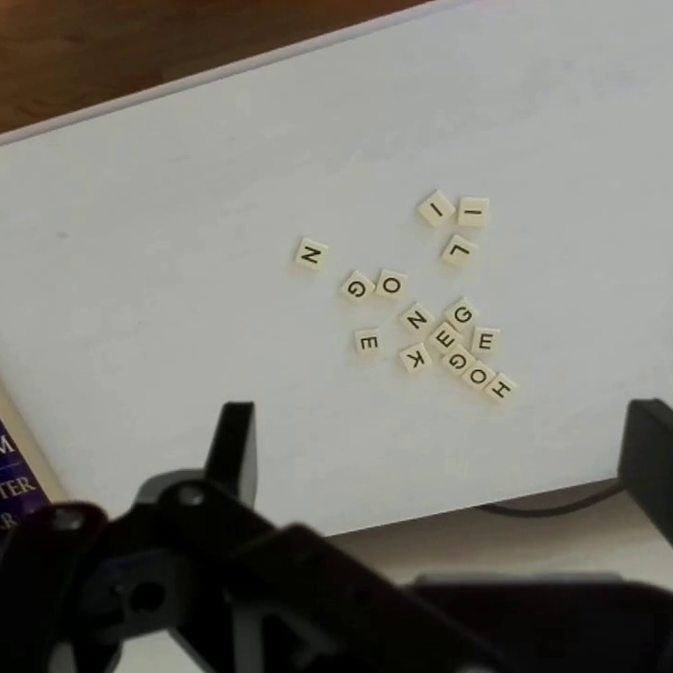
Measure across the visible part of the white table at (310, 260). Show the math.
Actual span ≈ 35.8 cm
Opposite edges: (269, 57), (366, 527)
Apparent span = √((366 - 269)² + (527 - 57)²) = 480 px
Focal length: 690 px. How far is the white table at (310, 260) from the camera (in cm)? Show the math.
Depth = focal length × actual span / apparent span = 690 × 35.8 / 480 = 51.5 cm
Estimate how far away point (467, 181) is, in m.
0.443
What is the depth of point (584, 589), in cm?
9.5
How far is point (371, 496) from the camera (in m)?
0.544
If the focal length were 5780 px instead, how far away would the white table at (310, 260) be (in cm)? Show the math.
Depth = focal length × actual span / apparent span = 5780 × 35.8 / 480 = 431.1 cm
